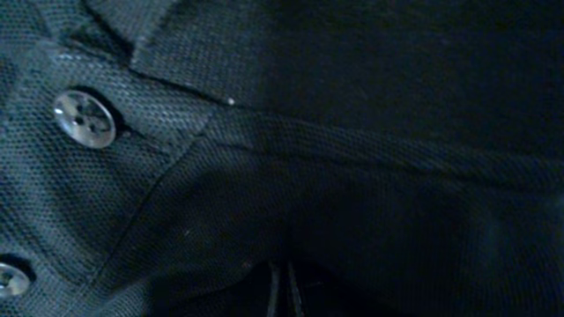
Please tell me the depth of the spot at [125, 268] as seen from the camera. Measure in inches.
Close to 3.9 inches.
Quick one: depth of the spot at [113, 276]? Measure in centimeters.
Roughly 9.8 centimeters from the viewpoint.
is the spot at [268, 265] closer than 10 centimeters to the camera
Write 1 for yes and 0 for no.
1
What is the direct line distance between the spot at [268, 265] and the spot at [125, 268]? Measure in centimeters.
About 5.6 centimeters, straight-line.
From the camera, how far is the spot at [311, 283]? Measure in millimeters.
Looks like 66 millimeters.
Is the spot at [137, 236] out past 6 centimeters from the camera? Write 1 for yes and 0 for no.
1
